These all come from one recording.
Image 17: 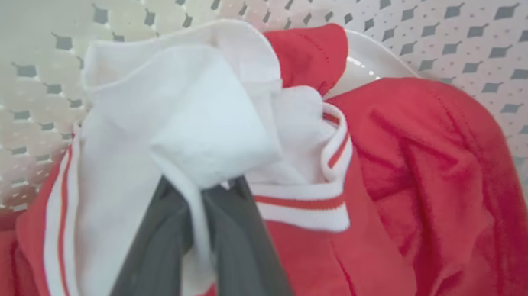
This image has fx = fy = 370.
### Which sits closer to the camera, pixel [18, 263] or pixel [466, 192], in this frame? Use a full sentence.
From the camera's viewpoint, the closer of pixel [18, 263] and pixel [466, 192] is pixel [18, 263].

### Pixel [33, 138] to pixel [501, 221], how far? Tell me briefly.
Straight-line distance, pixel [33, 138] to pixel [501, 221]: 20 cm.

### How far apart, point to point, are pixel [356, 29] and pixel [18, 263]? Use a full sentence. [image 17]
In the real scene, pixel [356, 29] and pixel [18, 263] are separated by 17 cm, point to point.

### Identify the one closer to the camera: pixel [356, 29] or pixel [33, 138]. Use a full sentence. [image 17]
Of the two, pixel [356, 29] and pixel [33, 138], the one nearest the camera is pixel [33, 138].

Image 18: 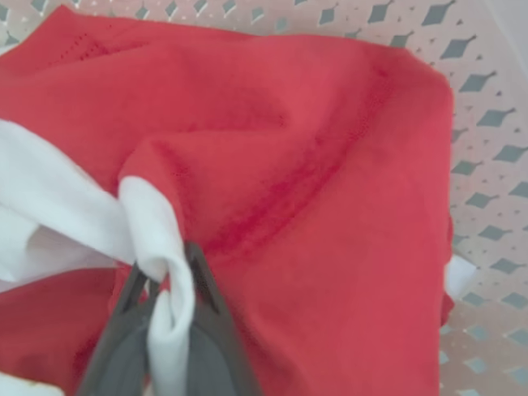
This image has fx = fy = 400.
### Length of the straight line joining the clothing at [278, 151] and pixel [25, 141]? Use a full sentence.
The distance separating the clothing at [278, 151] and pixel [25, 141] is roughly 8 cm.

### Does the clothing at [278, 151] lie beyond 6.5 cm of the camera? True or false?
True

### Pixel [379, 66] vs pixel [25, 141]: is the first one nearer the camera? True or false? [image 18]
False

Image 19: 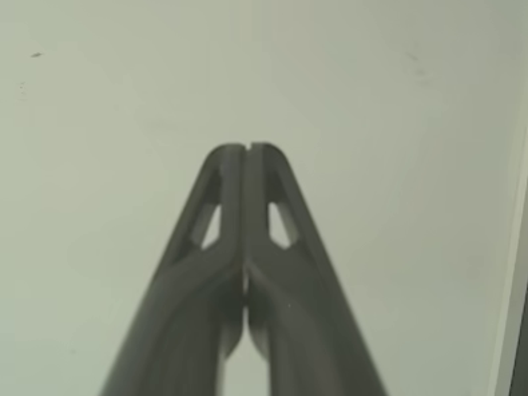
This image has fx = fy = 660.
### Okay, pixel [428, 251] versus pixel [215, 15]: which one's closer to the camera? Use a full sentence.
From the camera's viewpoint, the closer of pixel [428, 251] and pixel [215, 15] is pixel [215, 15].

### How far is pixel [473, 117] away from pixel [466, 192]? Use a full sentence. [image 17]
Taking depth into account, pixel [473, 117] and pixel [466, 192] are 3 cm apart.

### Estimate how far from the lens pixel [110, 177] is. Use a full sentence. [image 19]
The range from the camera to pixel [110, 177] is 69 cm.

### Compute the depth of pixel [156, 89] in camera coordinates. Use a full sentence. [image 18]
Measured from the camera, pixel [156, 89] is 13 cm away.

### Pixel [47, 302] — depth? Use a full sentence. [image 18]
Along the camera's viewing axis, pixel [47, 302] is 11 cm out.

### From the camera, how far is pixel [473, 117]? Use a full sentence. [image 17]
Measured from the camera, pixel [473, 117] is 18 cm away.

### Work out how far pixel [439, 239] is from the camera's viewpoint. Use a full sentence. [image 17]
Relative to the camera, pixel [439, 239] sits at a depth of 17 cm.

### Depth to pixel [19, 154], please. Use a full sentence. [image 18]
Looking through the camera, pixel [19, 154] is about 11 cm away.

